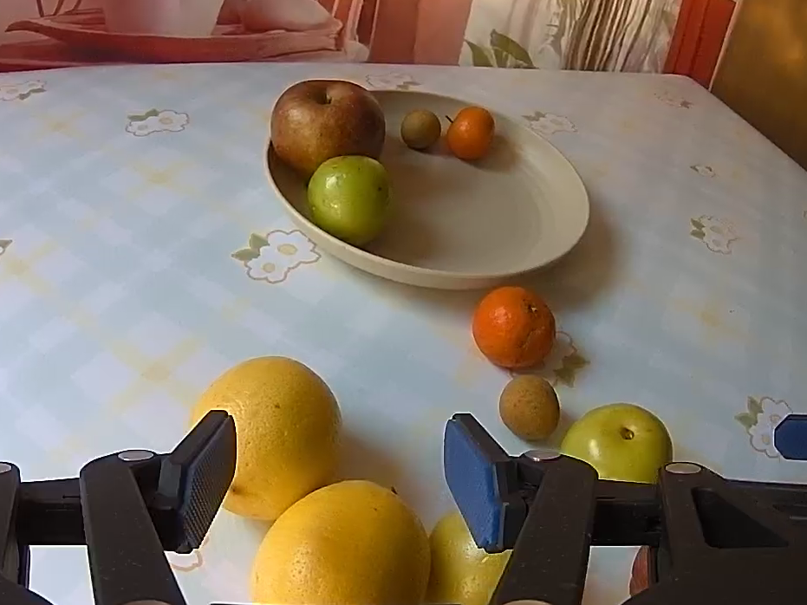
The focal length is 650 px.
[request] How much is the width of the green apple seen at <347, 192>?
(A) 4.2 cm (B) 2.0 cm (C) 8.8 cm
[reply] A
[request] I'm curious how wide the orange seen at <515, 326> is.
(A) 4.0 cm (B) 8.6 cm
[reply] A
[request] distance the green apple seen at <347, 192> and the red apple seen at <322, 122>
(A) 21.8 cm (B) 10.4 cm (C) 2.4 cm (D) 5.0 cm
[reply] D
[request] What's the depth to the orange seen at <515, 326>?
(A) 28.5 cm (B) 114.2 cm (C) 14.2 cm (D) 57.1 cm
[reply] A
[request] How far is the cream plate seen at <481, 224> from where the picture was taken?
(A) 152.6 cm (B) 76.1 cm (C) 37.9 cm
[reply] C
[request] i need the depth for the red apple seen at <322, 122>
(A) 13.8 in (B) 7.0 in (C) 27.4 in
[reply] A
